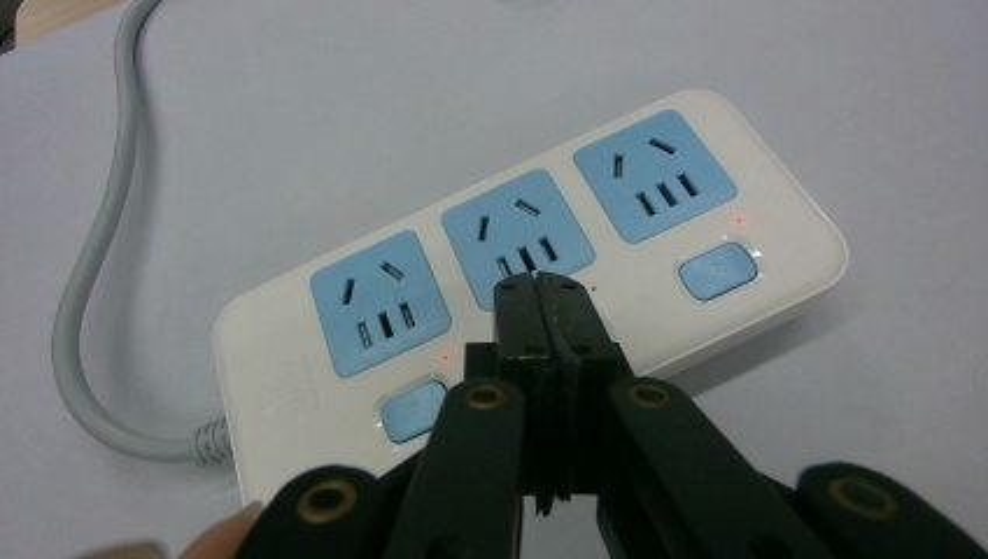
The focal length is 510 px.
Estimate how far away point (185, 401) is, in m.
0.171
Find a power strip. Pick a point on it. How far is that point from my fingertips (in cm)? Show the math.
Where the fingertips would meet: pixel (537, 313), depth ≈ 11.4 cm
Power strip: pixel (660, 210), depth ≈ 13.7 cm
Forward = object depth - fingertip depth = 13.7 - 11.4 = 2.3 cm
Right of the fingertips ≈ 3.5 cm
Down from the fingertips ≈ -2.6 cm
Distance = sqrt(forward^2 + right^2 + down^2) = sqrt(2.3^2 + 3.5^2 + (-2.6)^2) = 4.9 cm
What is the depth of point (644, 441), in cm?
6.2
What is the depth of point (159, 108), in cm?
22.9
